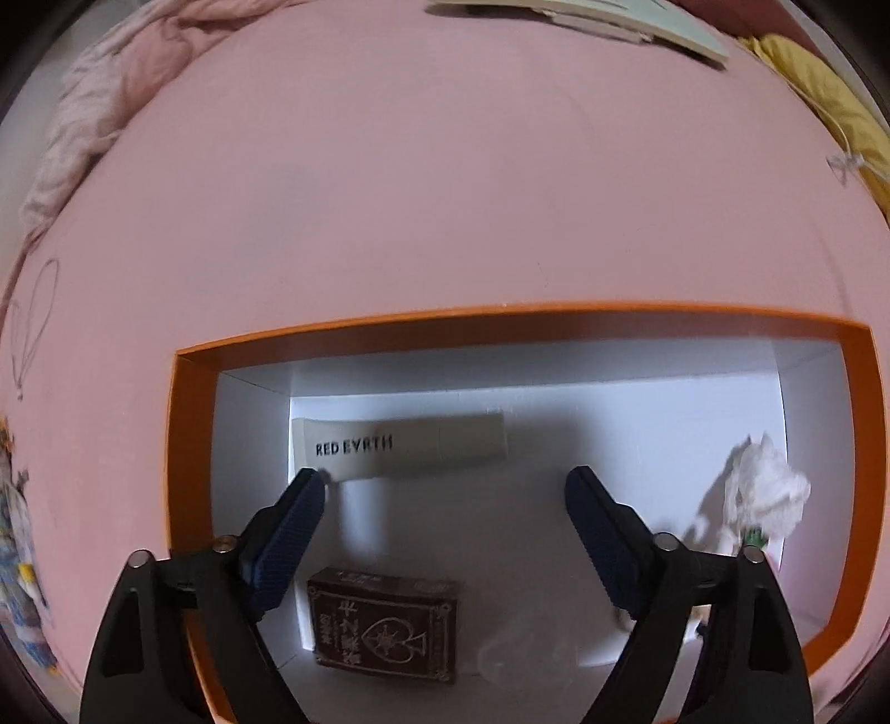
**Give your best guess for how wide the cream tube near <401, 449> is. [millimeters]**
19 mm

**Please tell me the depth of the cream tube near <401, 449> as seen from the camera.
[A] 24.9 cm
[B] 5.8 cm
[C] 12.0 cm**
C

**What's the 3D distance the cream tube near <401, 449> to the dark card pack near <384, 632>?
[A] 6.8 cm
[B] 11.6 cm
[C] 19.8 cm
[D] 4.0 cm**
A

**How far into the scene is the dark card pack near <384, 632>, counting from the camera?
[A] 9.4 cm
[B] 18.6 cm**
A

